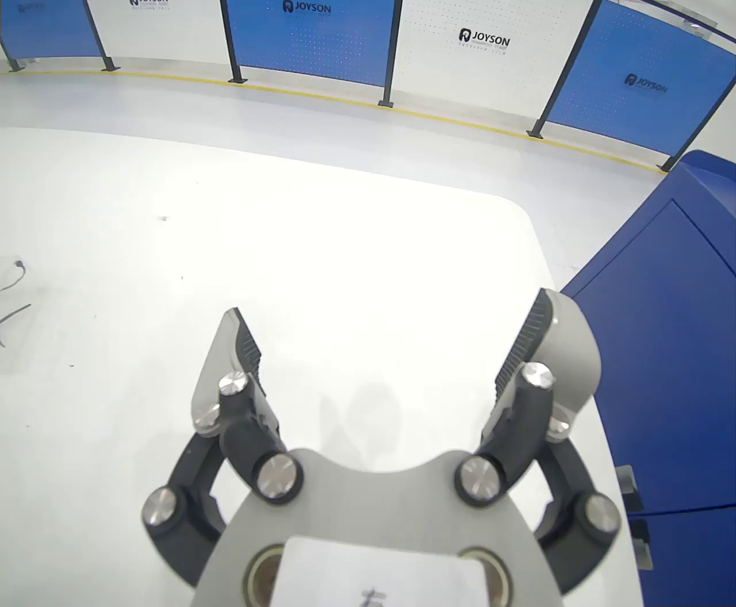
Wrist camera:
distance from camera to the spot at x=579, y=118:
2.42 m
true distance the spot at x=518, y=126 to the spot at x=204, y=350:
3.21 m
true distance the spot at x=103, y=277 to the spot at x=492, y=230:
0.45 m
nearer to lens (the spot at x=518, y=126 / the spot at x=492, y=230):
the spot at x=492, y=230
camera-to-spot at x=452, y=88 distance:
2.41 m
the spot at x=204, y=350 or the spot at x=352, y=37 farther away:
the spot at x=352, y=37
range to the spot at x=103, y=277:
0.25 m
